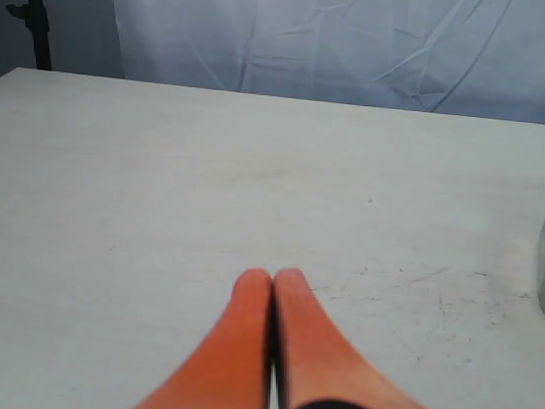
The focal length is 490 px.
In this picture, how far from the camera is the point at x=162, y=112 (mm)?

605

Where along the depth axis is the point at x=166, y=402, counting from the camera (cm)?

6.8

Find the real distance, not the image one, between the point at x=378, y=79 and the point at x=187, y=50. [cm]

29.0

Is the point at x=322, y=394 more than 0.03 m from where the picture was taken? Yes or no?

yes

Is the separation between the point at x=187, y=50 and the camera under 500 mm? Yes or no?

no

